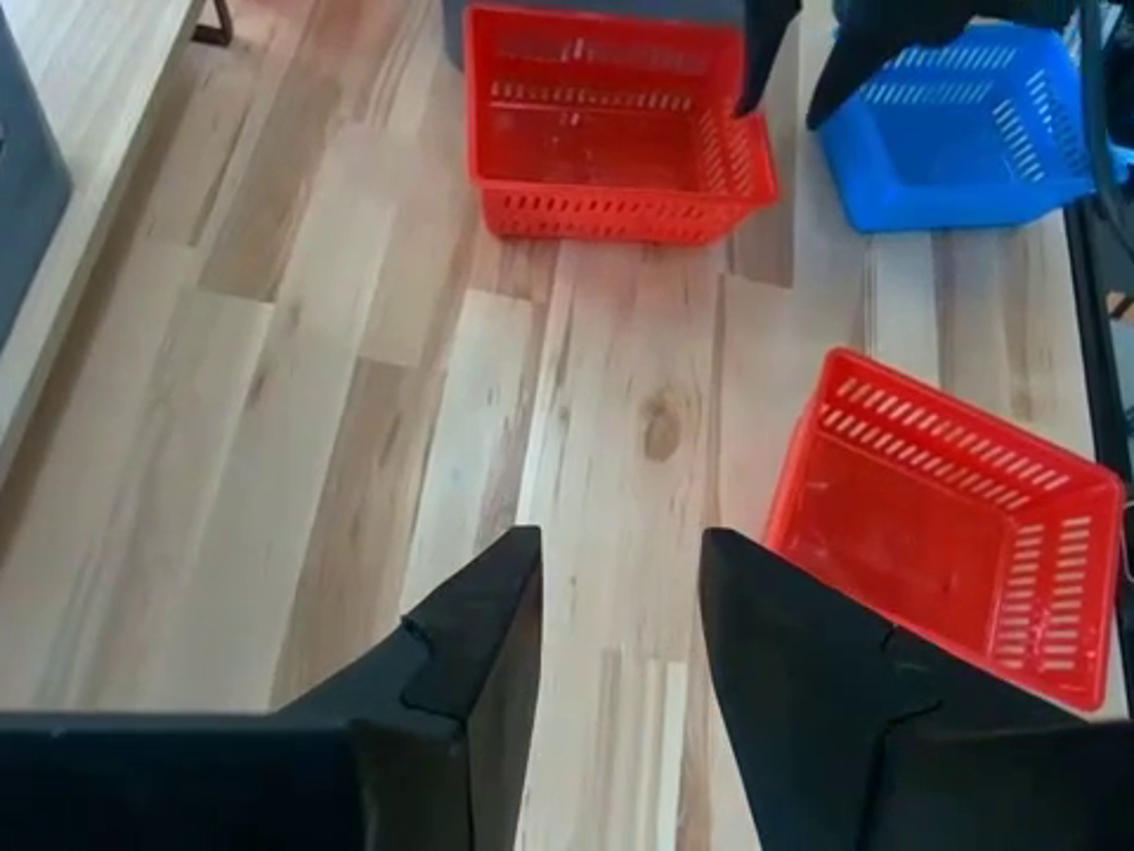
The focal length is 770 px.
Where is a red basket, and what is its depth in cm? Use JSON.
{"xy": [941, 511], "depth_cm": 39.6}
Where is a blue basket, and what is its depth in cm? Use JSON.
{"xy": [955, 138], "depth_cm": 48.8}
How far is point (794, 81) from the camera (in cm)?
48.3
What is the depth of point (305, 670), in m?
0.321
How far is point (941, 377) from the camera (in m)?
0.427
